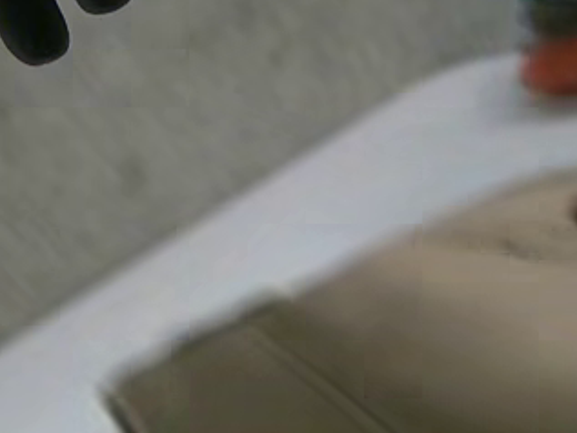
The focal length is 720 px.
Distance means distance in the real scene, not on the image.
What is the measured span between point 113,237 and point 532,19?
395 mm

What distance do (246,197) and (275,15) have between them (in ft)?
0.643

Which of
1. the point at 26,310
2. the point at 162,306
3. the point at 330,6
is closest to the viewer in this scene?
the point at 162,306

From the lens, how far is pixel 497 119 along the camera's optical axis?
0.582 m

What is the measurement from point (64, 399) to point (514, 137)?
1.168 feet

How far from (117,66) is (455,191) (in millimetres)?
329

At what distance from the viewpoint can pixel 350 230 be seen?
1.601 ft

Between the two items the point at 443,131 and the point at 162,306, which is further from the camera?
the point at 443,131

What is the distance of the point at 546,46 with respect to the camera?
54.1cm

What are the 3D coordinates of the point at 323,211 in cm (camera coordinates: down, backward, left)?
(-0.4, -54.9, -2.7)

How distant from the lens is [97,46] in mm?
621

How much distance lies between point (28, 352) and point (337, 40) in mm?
462

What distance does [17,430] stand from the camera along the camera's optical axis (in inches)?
16.18

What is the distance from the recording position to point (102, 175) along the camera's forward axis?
24.61 inches

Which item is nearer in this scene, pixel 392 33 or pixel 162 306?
pixel 162 306

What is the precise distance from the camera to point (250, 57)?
2.355 ft

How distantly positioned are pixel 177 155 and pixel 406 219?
28.1 centimetres

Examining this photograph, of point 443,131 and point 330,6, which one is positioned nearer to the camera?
point 443,131

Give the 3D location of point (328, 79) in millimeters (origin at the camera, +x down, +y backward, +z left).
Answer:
(-151, -780, -44)

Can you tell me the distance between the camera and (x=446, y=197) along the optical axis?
46.7 cm

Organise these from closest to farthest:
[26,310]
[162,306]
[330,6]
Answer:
[162,306], [26,310], [330,6]

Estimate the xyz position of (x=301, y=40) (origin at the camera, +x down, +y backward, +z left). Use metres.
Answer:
(-0.187, -0.757, -0.014)

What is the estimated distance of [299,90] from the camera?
2.485 feet
